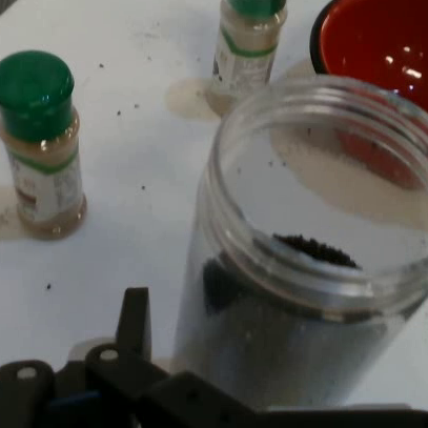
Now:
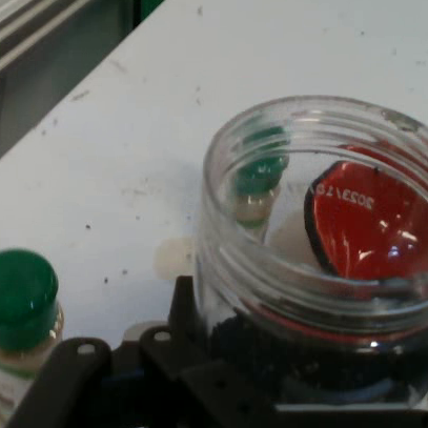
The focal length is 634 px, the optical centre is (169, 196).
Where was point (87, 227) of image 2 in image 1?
[101, 66]
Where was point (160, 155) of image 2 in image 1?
[172, 1]
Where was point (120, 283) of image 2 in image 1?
[132, 117]
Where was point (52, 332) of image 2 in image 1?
[68, 130]
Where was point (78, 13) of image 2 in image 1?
out of view
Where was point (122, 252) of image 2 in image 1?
[134, 89]
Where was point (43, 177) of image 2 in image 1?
[57, 20]
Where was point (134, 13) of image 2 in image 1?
out of view
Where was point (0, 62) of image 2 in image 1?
out of view
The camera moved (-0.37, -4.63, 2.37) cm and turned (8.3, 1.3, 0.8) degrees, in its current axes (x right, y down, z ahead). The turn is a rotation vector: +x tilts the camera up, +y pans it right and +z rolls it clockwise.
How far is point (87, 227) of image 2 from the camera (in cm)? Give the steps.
In image 1: (101, 66)
Lens distortion: small
Without the rotation = (101, 66) rotated by (-8.3, -1.3, -0.8) degrees = (87, 160)
Shift in y = 160 - 227 = -67 px
Pixels from centre = 160 - 196 = -36 px
Depth = (focal length × move down - pixels from centre × move ahead) / shift = (634 × (-4.63) - (-36) × 2.37) / (-67) = (-2935.42 - (-85.32)) / (-67) = -2850.1 / (-67) = 42.5 cm
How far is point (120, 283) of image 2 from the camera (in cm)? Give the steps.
In image 1: (132, 117)
Lens distortion: small
Without the rotation = (132, 117) rotated by (-8.3, -1.3, -0.8) degrees = (117, 210)
Shift in y = 210 - 283 = -73 px
Pixels from centre = 210 - 196 = 14 px
Depth = (focal length × move down - pixels from centre × move ahead) / shift = (634 × (-4.63) - 14 × 2.37) / (-73) = (-2935.42 - 33.18) / (-73) = -2968.6 / (-73) = 40.7 cm
